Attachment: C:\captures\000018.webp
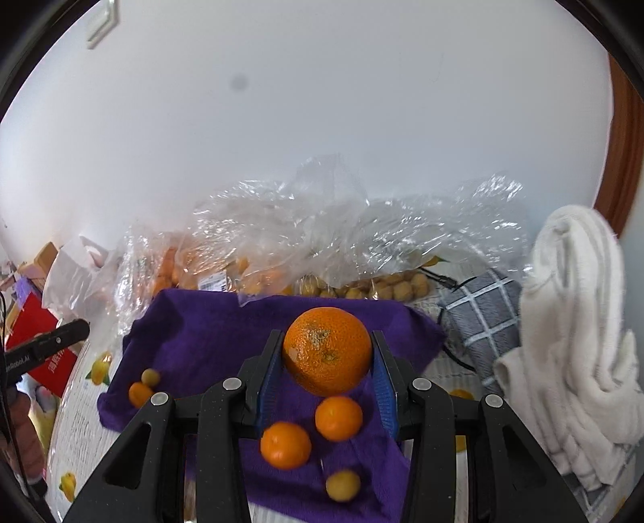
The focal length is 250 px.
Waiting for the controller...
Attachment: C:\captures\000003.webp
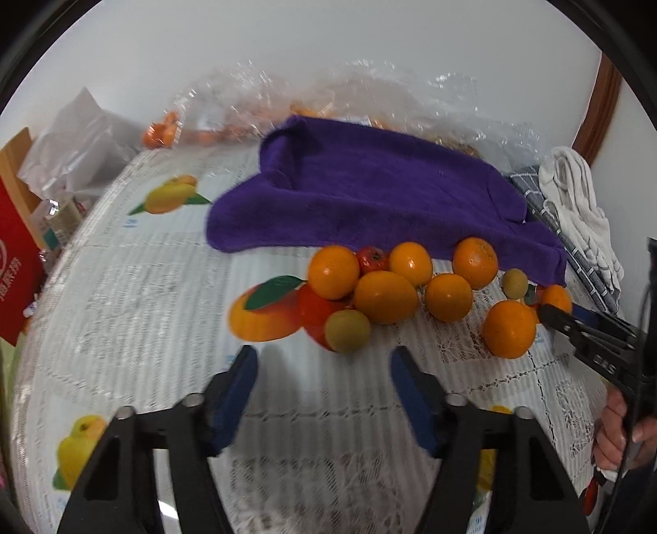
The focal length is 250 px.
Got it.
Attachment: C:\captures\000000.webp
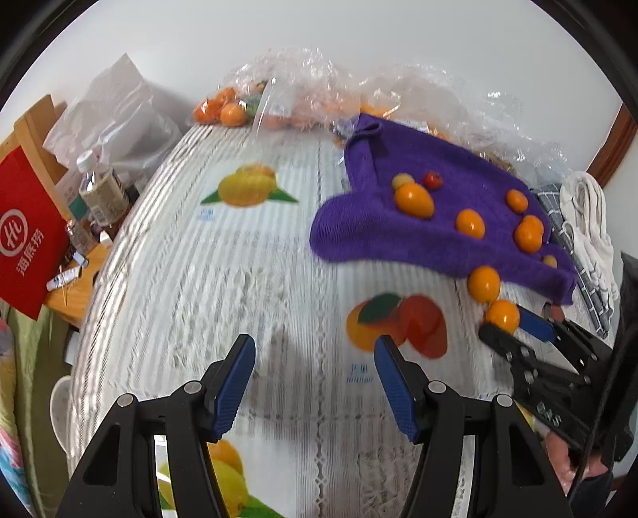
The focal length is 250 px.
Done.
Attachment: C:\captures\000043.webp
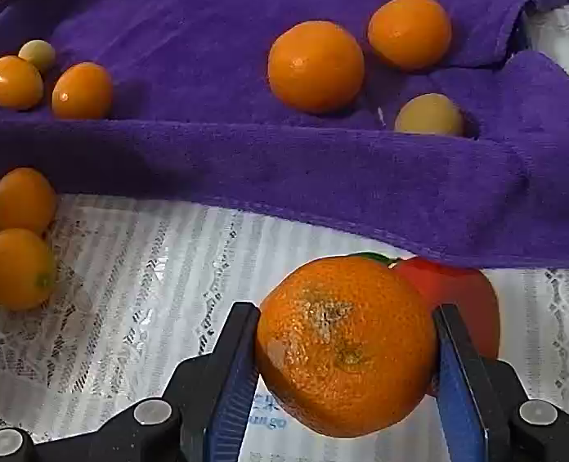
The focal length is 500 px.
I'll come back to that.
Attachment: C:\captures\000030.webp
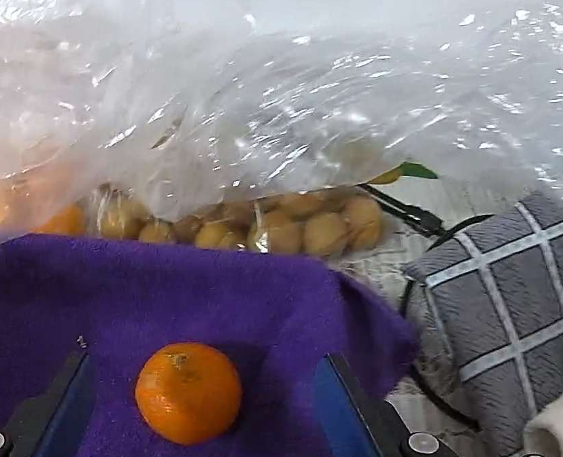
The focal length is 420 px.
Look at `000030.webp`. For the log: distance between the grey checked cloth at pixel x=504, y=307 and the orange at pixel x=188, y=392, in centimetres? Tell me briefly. approx 13.6 cm
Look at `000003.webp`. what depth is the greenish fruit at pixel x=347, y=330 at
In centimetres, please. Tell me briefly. 13.1 cm or so.
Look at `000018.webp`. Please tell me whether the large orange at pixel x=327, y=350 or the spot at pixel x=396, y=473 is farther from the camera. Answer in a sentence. I'd go with the spot at pixel x=396, y=473.
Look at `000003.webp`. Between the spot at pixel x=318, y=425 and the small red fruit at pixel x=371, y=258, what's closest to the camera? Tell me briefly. Should be the spot at pixel x=318, y=425.
